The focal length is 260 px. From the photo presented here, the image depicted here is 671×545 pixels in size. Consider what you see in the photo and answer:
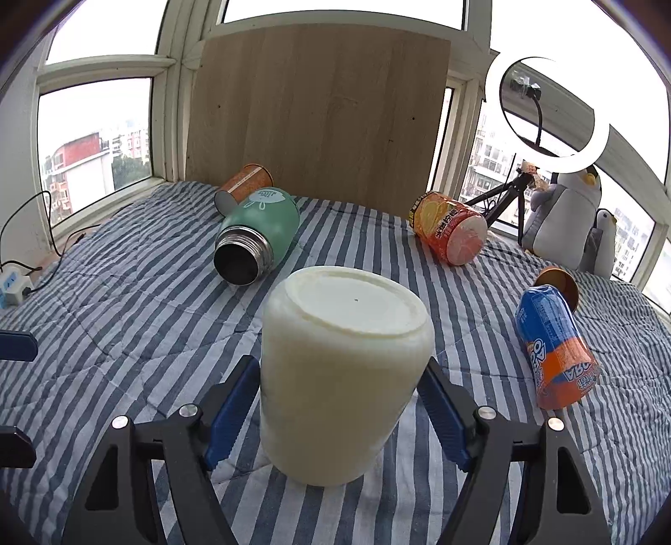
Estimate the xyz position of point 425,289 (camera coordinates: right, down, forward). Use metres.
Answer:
(0.098, -0.001, 0.277)

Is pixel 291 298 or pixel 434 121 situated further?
pixel 434 121

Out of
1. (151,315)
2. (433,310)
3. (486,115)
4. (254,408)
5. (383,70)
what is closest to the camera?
(254,408)

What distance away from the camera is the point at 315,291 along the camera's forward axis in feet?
0.315

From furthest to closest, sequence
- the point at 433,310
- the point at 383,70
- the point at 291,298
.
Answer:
the point at 383,70
the point at 433,310
the point at 291,298

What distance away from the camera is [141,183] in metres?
0.496

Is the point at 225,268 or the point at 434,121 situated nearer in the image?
the point at 225,268

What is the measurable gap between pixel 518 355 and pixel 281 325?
0.796 ft

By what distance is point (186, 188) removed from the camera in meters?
0.449

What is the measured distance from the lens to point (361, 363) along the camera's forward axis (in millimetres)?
75

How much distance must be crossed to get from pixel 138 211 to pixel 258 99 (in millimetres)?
324

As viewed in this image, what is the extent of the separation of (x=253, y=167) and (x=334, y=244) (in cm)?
20.0

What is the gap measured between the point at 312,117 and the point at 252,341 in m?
0.428

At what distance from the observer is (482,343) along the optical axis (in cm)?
21.8

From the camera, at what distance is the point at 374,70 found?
1.123 feet

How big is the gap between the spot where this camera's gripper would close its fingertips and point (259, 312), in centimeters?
11.2

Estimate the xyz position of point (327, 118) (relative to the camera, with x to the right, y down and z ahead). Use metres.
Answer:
(-0.017, -0.321, 0.405)

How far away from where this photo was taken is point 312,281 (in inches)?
4.02

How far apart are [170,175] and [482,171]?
806mm

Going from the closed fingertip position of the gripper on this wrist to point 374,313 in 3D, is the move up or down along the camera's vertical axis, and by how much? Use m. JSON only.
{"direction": "up", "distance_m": 0.029}

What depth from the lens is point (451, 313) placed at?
0.249 metres

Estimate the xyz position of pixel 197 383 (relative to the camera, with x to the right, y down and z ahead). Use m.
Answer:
(-0.096, 0.064, 0.151)

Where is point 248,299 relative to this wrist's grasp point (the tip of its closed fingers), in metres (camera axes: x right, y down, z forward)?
(-0.081, -0.028, 0.098)

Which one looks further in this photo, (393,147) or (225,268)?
(393,147)

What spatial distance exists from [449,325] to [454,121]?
442 millimetres

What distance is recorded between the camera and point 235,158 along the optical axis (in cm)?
47.1

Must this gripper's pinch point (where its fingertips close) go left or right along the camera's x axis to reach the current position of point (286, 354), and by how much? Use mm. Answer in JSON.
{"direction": "left", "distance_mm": 17}
